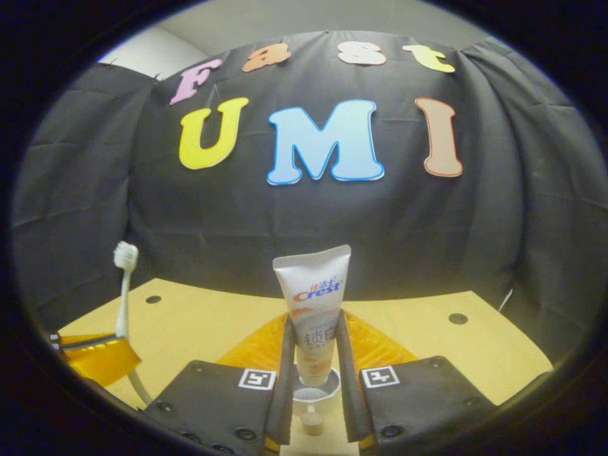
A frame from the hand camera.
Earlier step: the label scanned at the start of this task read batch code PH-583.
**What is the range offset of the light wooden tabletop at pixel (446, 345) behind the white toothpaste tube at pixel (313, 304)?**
The difference in camera distance, the light wooden tabletop at pixel (446, 345) minus the white toothpaste tube at pixel (313, 304), is 16.0 cm.

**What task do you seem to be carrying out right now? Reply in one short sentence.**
I seem to be placing a toothpaste tube into a cup or lifting it out of one.

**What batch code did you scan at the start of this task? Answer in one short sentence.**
The batch code I scanned was PH-583.

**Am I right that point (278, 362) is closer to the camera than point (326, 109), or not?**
Yes

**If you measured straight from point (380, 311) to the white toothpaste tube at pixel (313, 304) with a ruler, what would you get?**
Measured in 3D, the distance from point (380, 311) to the white toothpaste tube at pixel (313, 304) is 43.3 cm.

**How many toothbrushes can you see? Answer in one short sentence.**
I can see one toothbrush.

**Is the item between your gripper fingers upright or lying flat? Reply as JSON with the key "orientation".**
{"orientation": "upright"}

